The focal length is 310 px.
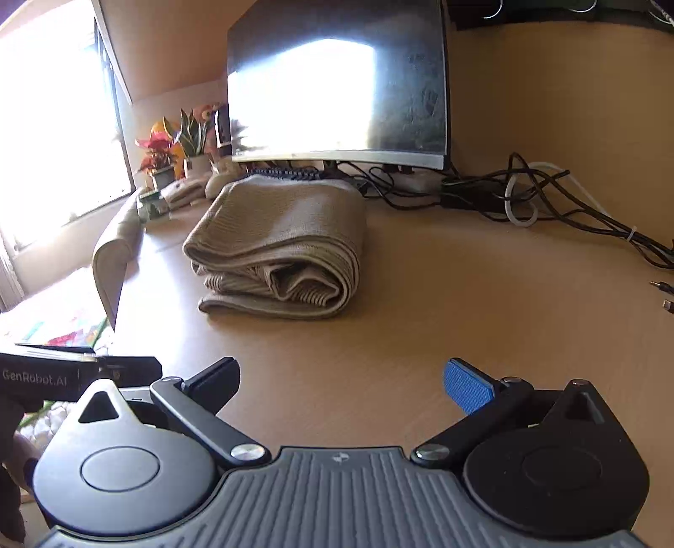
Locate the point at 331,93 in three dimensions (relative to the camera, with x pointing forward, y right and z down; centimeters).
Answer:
(38.4, -1.4, -27.8)

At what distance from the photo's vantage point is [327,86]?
1.270 ft

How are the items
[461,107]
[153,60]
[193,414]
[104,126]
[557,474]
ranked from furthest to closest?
[104,126] → [153,60] → [461,107] → [193,414] → [557,474]

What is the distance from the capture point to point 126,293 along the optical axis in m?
0.36

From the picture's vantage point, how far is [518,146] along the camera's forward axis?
1.172 ft

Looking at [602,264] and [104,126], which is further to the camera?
[104,126]

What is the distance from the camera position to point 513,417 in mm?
72

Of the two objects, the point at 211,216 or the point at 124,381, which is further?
the point at 211,216

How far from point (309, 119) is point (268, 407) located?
0.44 meters

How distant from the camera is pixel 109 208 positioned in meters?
2.38

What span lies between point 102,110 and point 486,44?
143.55 inches

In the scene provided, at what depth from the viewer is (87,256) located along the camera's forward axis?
2364mm

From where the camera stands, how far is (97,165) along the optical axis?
2313 mm

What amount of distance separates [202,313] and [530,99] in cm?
48.2

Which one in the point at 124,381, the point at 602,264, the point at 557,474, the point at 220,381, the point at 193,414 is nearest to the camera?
the point at 557,474

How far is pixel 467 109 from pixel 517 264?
0.912 ft

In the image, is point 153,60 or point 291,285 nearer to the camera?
point 291,285

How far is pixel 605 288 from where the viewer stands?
21.7 cm

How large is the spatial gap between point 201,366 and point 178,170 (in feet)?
4.21

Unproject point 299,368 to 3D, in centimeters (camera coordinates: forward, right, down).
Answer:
(20.8, -2.8, 5.3)

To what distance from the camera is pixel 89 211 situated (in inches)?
91.26

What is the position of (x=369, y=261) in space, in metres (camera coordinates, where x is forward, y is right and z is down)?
(0.326, 0.029, -0.030)

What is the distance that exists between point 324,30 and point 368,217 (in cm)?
30.1
